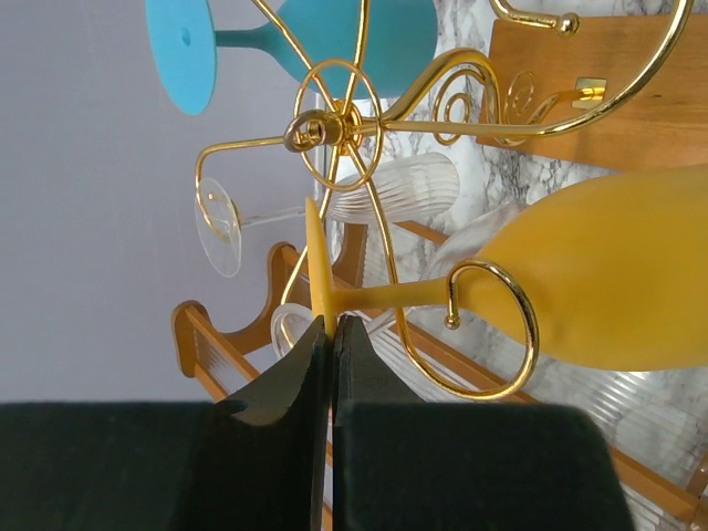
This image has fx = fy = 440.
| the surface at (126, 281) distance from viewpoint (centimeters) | 57.6 |
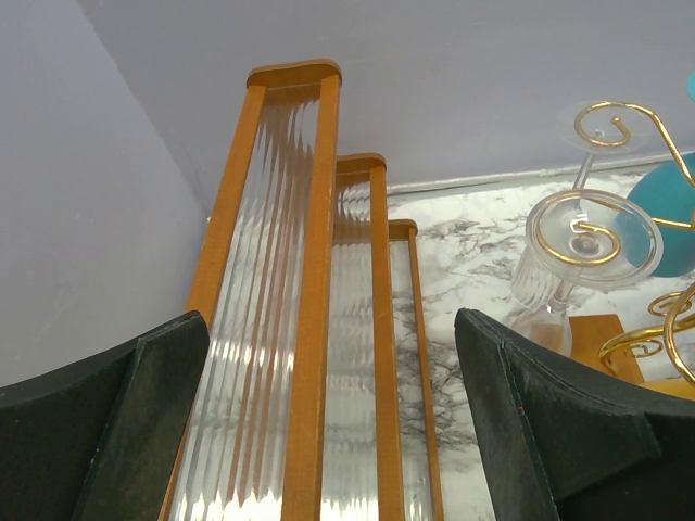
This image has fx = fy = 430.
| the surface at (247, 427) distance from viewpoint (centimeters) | 27.4 |
